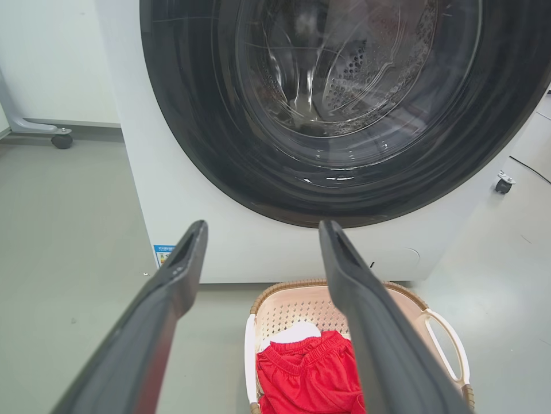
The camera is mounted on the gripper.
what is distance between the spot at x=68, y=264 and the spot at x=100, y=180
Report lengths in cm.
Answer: roughly 35.8 centimeters
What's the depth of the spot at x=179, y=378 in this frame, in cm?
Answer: Its depth is about 44.5 centimeters.
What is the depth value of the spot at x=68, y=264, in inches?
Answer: It's roughly 23.1 inches from the lens.
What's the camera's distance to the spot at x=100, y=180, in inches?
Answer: 33.8 inches, roughly.
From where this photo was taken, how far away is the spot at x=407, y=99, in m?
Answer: Around 0.420 meters.
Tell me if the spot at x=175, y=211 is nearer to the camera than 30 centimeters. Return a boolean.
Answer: False
